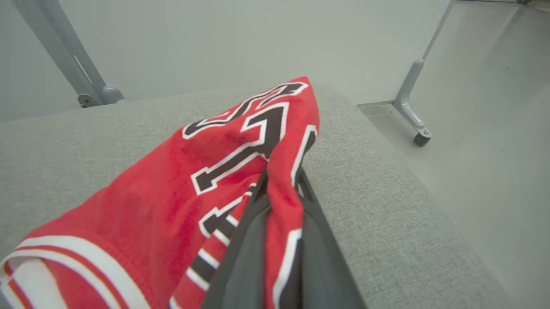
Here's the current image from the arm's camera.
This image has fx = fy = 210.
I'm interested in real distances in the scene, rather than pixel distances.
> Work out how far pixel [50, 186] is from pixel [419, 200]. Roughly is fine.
Around 14 inches
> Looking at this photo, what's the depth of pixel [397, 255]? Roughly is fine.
Around 7 inches
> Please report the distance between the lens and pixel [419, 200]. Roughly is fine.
Around 8 inches
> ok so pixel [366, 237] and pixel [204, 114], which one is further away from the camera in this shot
Pixel [204, 114]
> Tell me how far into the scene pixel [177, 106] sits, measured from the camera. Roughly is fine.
Around 11 inches
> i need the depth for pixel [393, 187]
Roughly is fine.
Around 9 inches
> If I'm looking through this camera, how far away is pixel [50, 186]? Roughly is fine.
Around 7 inches
